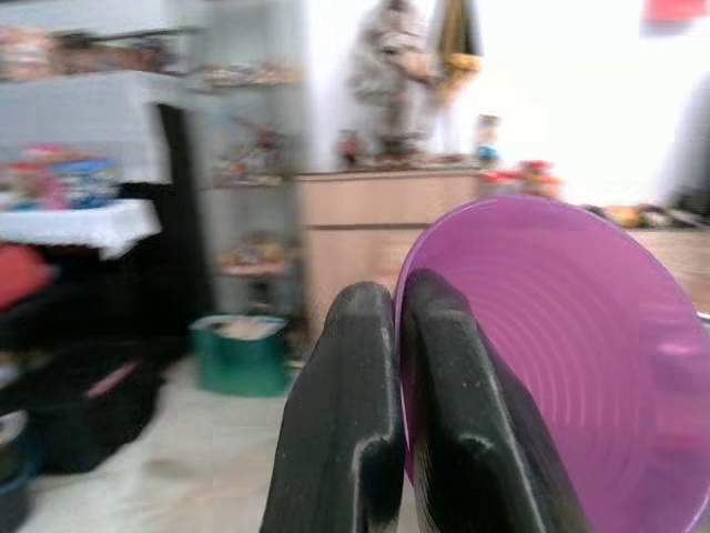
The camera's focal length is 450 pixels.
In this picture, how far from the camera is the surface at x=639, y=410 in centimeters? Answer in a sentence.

The camera is separated from the surface at x=639, y=410 by 11.5 cm.

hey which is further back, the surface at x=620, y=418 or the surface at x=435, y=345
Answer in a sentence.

From the camera's viewpoint, the farther of the surface at x=620, y=418 and the surface at x=435, y=345 is the surface at x=620, y=418.

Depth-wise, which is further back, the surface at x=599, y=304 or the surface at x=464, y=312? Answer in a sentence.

Measured from the camera, the farther of the surface at x=599, y=304 and the surface at x=464, y=312 is the surface at x=599, y=304.

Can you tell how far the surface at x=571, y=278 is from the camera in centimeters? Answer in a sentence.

The camera is separated from the surface at x=571, y=278 by 12.6 cm.

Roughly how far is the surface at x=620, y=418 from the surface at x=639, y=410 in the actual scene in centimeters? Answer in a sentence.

The surface at x=620, y=418 and the surface at x=639, y=410 sit about 0.5 cm from each other.

